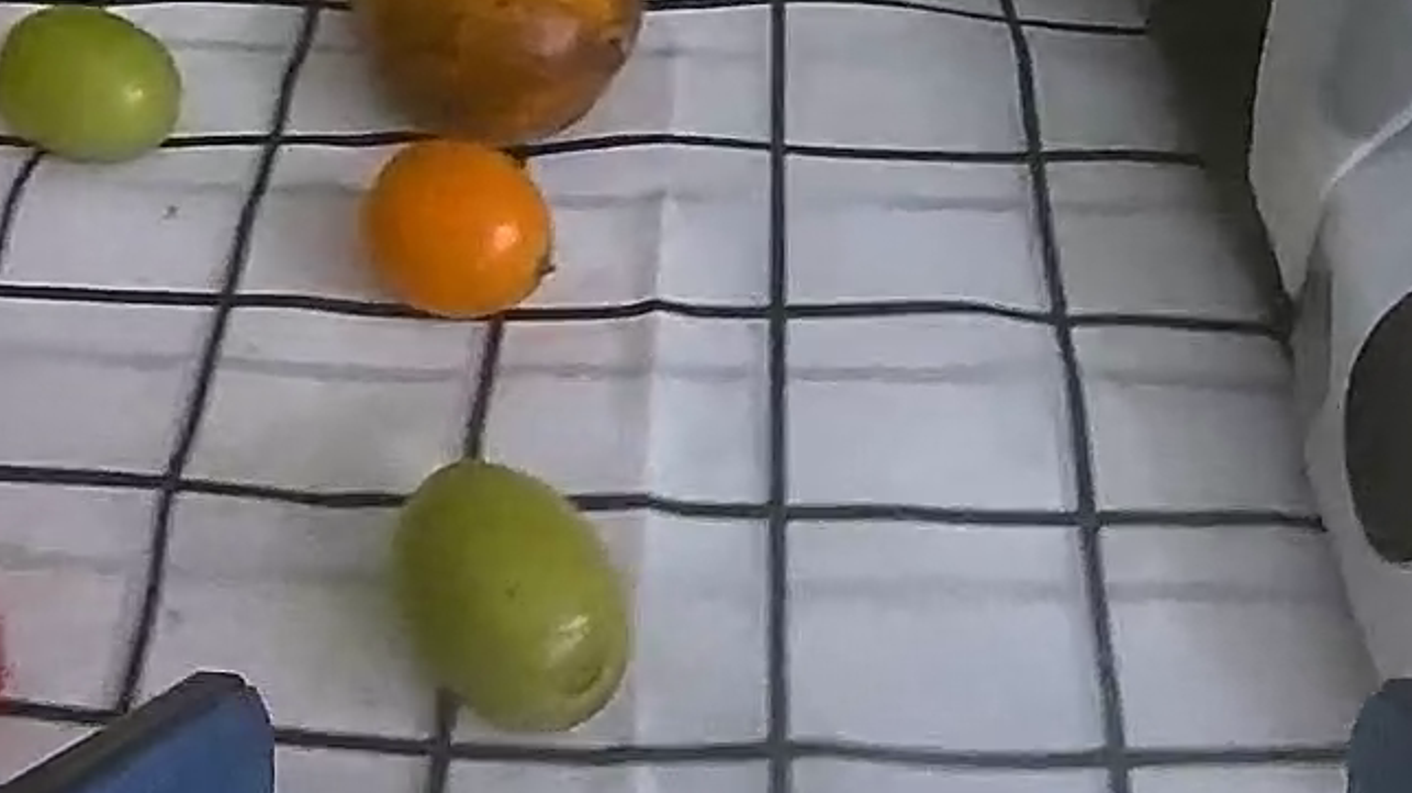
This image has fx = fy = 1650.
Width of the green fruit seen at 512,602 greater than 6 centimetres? No.
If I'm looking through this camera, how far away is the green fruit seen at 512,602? The estimated depth of the green fruit seen at 512,602 from the camera is 206 millimetres.
